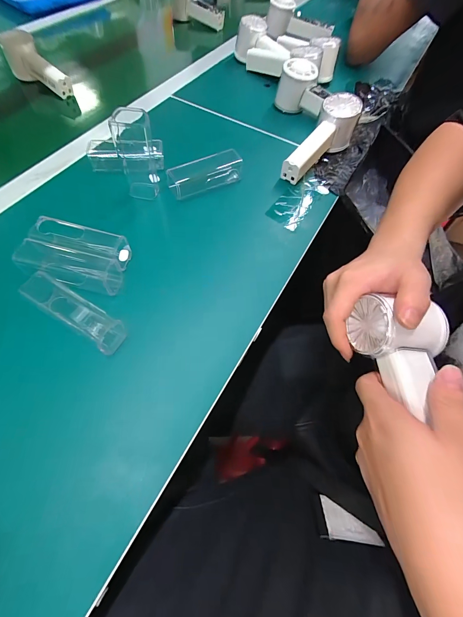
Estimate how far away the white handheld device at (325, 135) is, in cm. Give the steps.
Edge pixels: (353, 93), (294, 184)
True span ≈ 15.8 cm
Span in the image = sqrt((353 - 294)^2 + (184 - 93)^2) = 108 px
Focal length ≈ 270 px
Depth = focal length * true span / span in the image = 270 * 15.8 / 108 = 39.5 cm
